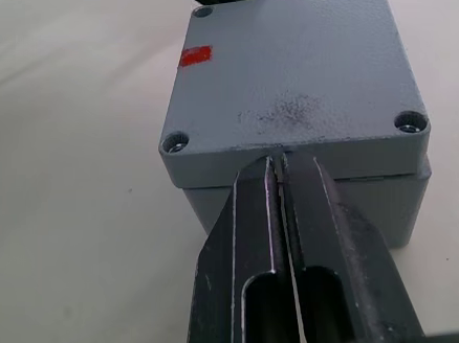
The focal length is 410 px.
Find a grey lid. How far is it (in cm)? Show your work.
Position in the image: (297, 85)
Endpoints: (172, 92), (414, 80)
Apparent span = sqrt((414 - 172)**2 + (92 - 80)**2) = 242 px
True span ~ 6.5 cm
Depth = focal length * true span / apparent span = 410 * 6.5 / 242 = 11.0 cm
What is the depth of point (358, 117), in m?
0.101
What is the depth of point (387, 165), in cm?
10.3
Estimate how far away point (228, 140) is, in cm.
10.2
